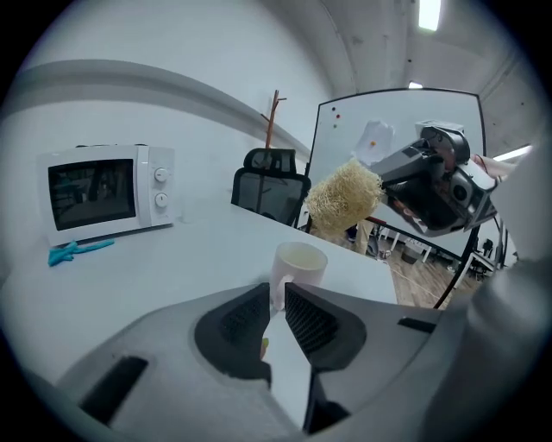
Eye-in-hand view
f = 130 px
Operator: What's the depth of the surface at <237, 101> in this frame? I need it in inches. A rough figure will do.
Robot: 28 in.
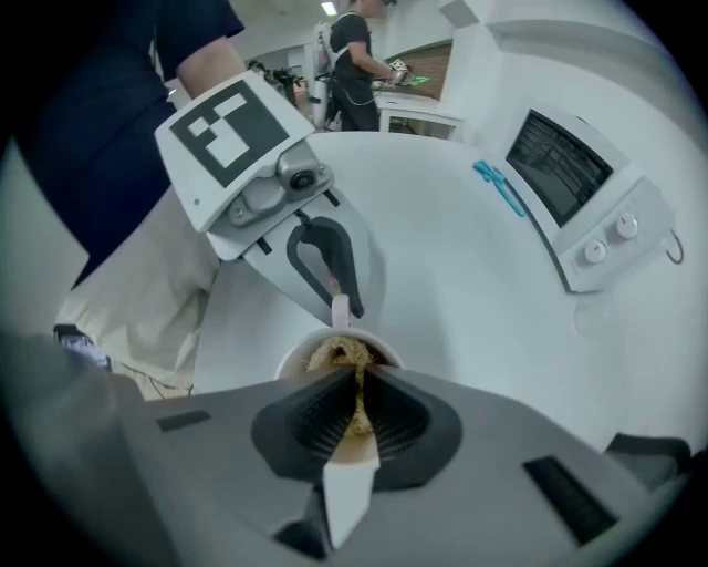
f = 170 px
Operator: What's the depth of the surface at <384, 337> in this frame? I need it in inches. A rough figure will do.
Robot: 7 in.
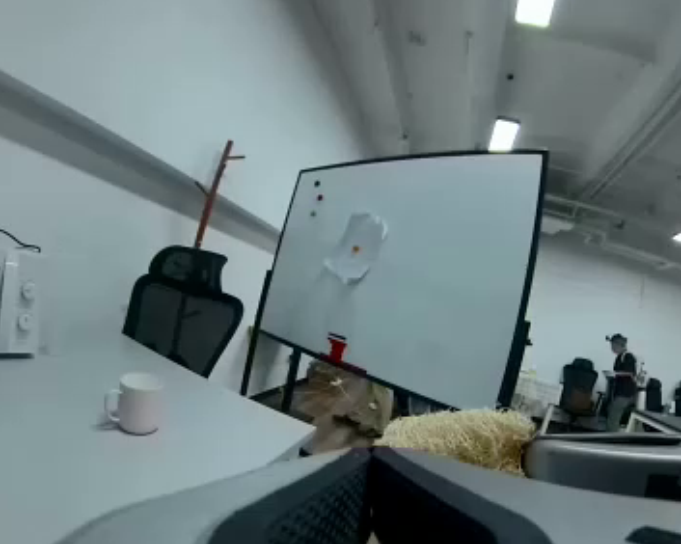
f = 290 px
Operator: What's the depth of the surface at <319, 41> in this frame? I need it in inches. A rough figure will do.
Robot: 80 in.
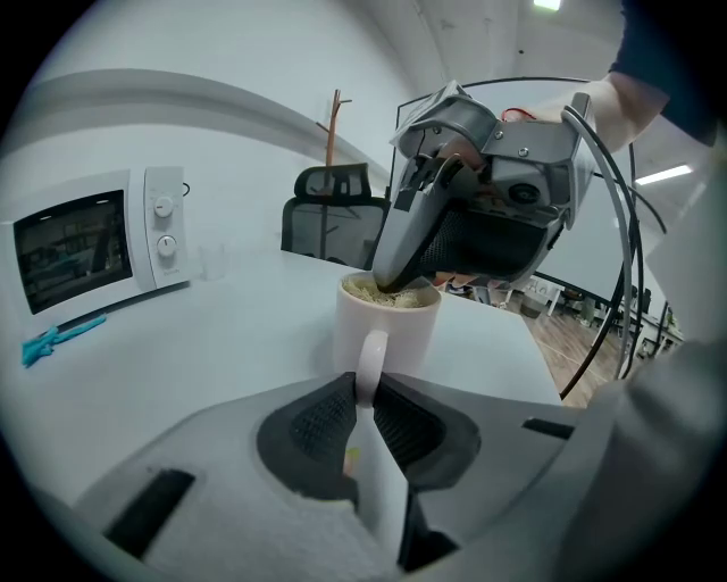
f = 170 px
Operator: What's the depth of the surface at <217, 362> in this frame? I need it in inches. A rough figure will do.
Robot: 6 in.
